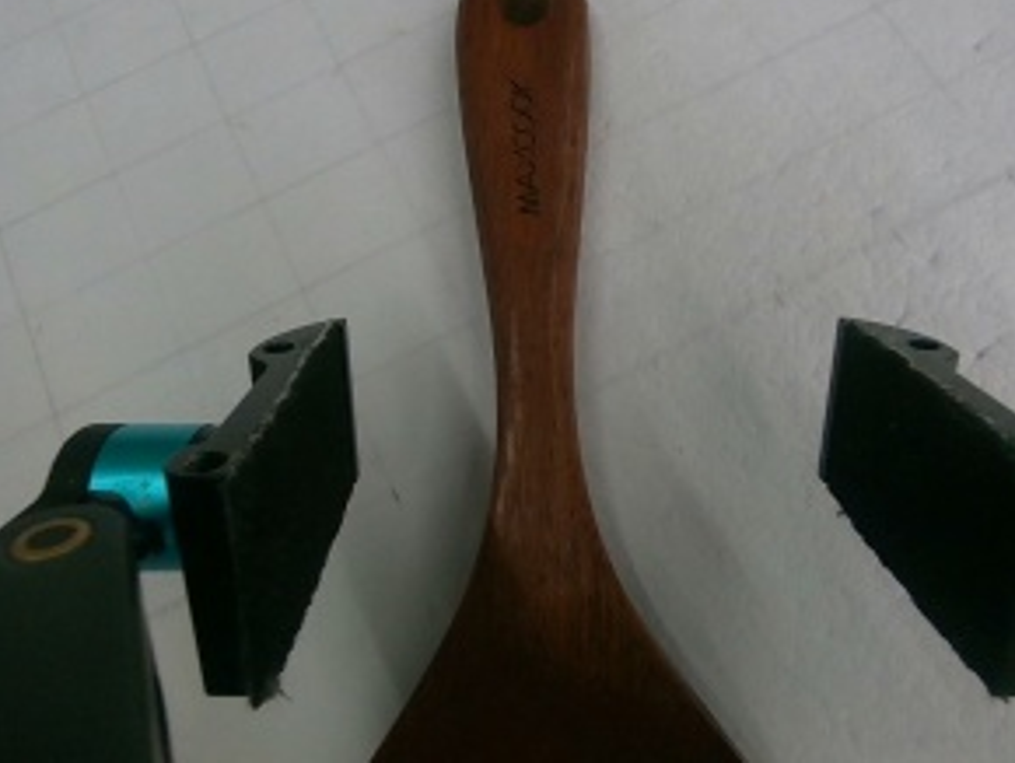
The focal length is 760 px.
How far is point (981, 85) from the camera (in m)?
0.136
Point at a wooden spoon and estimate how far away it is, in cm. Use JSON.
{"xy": [551, 684], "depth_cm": 10.4}
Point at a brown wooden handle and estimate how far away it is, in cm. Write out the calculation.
Pixel: (523, 8)
Edge pixels: (477, 223), (579, 223)
Size in the image = 579 - 477 = 102 px
Actual size ≈ 1.7 cm
Depth = focal length * actual size / size in the image = 760 * 1.7 / 102 = 12.7 cm
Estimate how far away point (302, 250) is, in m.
0.138
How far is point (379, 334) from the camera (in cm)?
13.2
